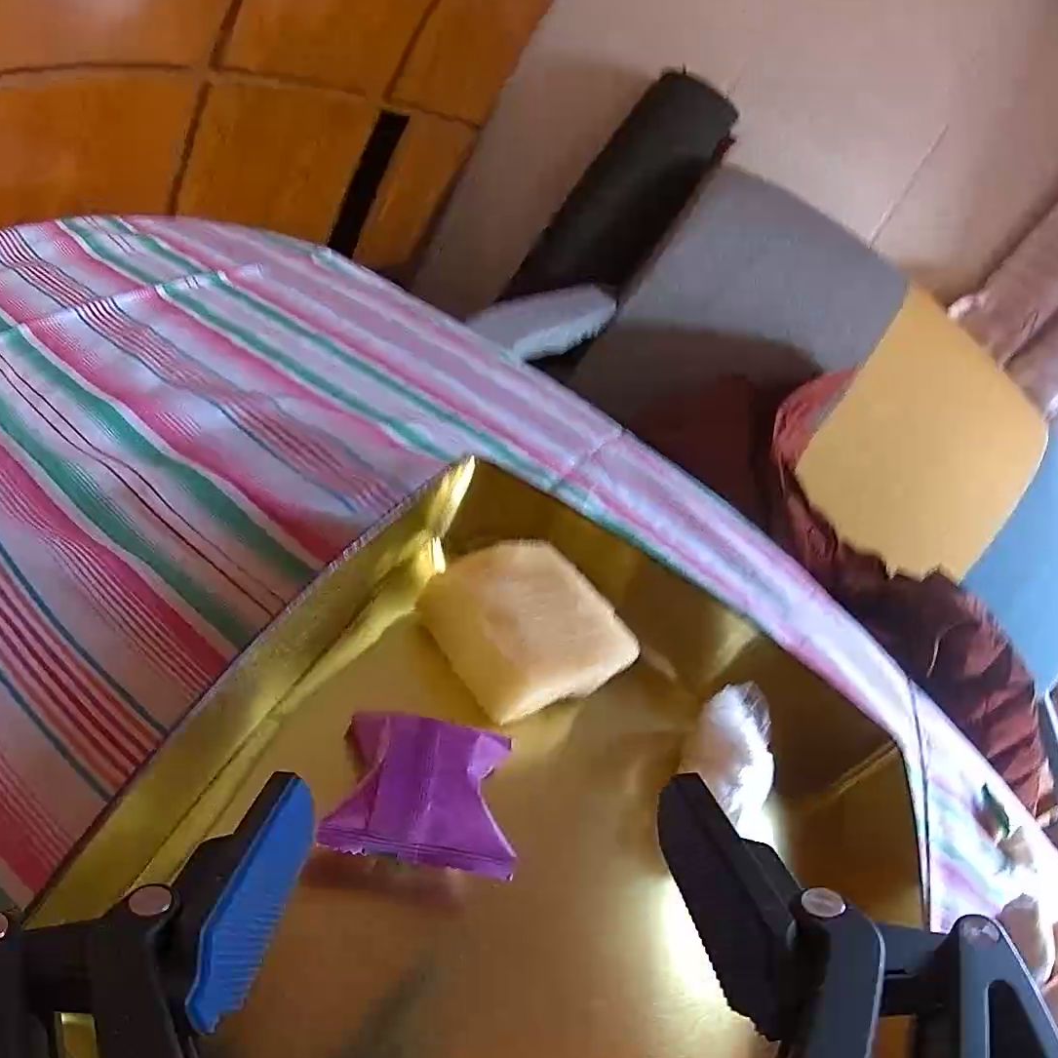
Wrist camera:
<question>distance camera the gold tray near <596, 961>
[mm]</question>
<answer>182 millimetres</answer>
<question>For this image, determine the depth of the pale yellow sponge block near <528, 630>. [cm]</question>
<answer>21.5 centimetres</answer>
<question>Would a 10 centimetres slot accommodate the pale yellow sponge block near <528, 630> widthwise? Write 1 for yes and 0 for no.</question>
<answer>1</answer>
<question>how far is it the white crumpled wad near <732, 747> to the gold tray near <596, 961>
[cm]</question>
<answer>10.1 centimetres</answer>
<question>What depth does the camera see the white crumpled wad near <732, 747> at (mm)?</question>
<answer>225 millimetres</answer>
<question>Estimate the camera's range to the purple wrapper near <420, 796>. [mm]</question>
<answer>166 millimetres</answer>
